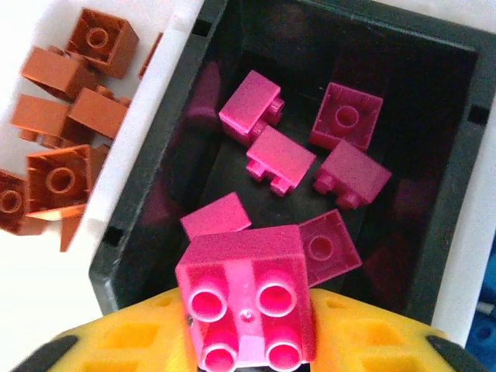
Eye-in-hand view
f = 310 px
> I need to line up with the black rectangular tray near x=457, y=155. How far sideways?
76 mm right.
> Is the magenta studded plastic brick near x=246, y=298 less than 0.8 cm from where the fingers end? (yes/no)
No.
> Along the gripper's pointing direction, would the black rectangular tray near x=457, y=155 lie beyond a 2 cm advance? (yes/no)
Yes.
